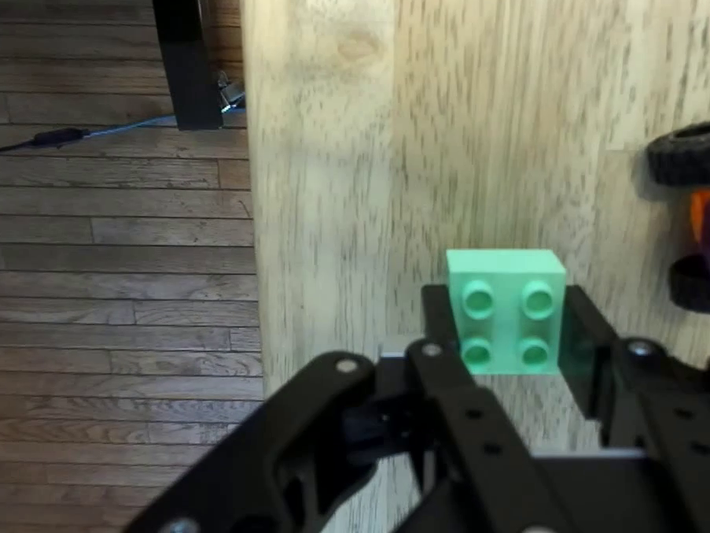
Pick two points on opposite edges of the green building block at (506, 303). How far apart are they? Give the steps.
Real size ≈ 3.5 cm
Endpoints: (506, 249), (506, 373)
Size in pixels = 373 − 249 = 124 px
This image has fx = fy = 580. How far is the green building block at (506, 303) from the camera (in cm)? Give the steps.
Depth = focal length × real size ÷ size in pixels = 580 × 3.5 ÷ 124 = 16.4 cm
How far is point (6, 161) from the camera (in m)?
1.12
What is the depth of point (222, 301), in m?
1.22
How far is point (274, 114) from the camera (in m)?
0.17
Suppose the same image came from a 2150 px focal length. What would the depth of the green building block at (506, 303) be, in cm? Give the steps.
Depth = focal length × real size ÷ size in pixels = 2150 × 3.5 ÷ 124 = 60.7 cm
